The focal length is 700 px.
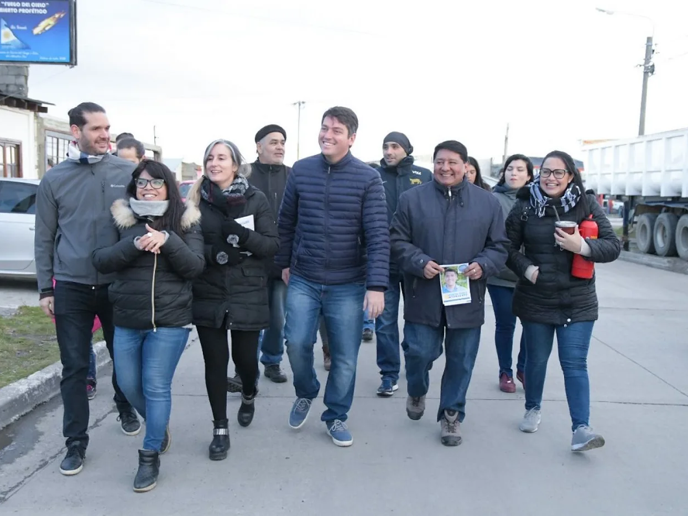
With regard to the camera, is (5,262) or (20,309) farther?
(5,262)

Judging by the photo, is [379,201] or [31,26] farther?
[31,26]

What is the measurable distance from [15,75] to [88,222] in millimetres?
19270

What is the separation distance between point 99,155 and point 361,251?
5.50 feet

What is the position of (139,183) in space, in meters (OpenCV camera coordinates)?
(-1.10, -0.40, 3.76)

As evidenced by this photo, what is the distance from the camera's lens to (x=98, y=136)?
4004 mm

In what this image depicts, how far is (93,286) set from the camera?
3.96 meters

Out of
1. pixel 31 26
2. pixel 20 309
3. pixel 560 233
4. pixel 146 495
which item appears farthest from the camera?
pixel 31 26

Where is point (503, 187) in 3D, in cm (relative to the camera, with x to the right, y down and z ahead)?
(133, -59, 590)

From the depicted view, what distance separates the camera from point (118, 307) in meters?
3.68

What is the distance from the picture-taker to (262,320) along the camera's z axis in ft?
13.9

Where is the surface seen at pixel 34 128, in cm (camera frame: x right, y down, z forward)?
(-856, -358, 1932)

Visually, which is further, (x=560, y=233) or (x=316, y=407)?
(x=316, y=407)

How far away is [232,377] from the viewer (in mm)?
5661

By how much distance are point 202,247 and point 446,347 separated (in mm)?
1706

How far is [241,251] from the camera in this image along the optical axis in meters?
4.10

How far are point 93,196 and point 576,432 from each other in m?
3.18

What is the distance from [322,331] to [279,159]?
5.80 ft

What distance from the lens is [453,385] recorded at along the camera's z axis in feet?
14.8

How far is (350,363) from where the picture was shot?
4462 millimetres

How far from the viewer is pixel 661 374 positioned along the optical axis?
626 cm

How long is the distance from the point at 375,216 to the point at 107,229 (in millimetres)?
1575

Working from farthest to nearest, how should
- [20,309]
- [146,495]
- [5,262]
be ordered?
[5,262], [20,309], [146,495]
